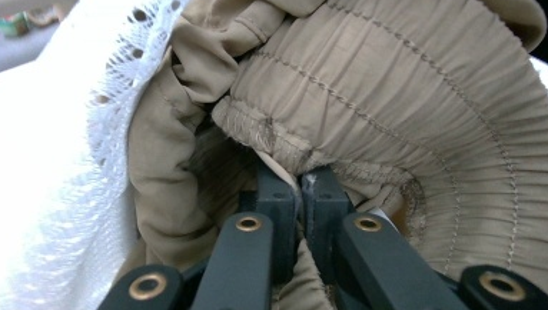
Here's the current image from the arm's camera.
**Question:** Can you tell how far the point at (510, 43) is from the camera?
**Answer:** 92 mm

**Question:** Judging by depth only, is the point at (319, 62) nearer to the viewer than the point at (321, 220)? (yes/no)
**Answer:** No

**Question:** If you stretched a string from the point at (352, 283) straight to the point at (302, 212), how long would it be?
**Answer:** 24 mm

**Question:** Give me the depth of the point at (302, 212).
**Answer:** 88 mm

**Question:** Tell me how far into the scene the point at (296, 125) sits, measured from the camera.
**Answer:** 88 mm

